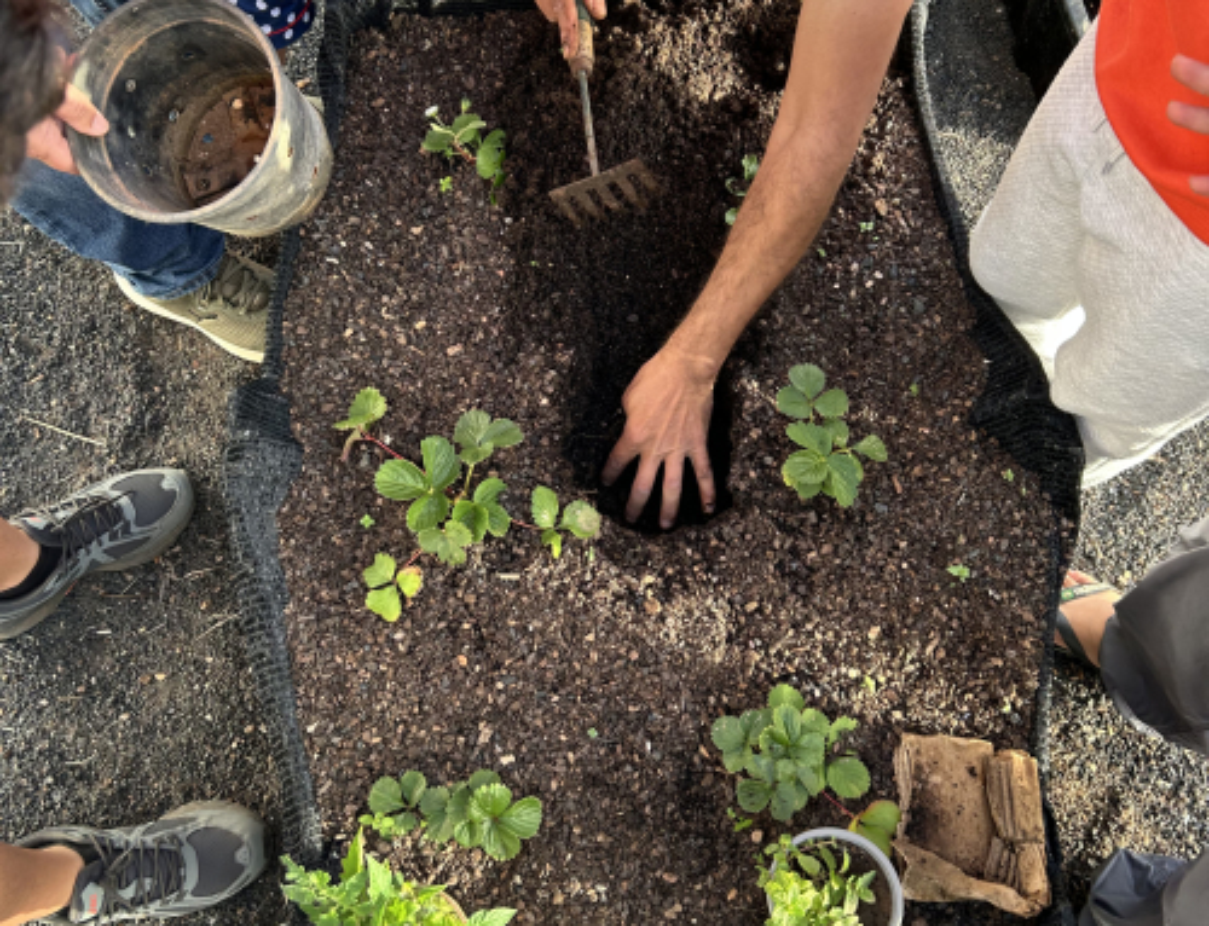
Tell which is farther away: the sneaker at <221, 305> or the strawberry plant at <450, 499>.
The sneaker.
how wide is the sneaker at <221, 305>, more than 7 cm? (yes/no)
Yes.
How wide should I open the fingers to get around the strawberry plant at <450, 499>?
24.0 cm.
